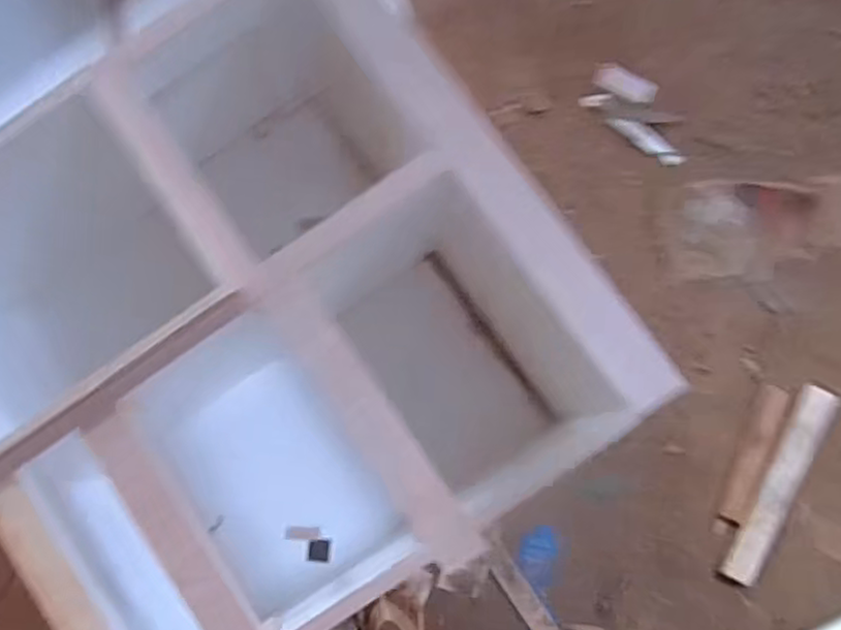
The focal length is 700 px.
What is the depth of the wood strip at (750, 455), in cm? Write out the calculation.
Opposite edges: (780, 387), (728, 523)
Real size ≈ 26.0 cm
Size in pixels = √((780 − 728)² + (523 − 387)²) = 146 px
Depth = focal length × real size ÷ size in pixels = 700 × 26.0 ÷ 146 = 124.7 cm
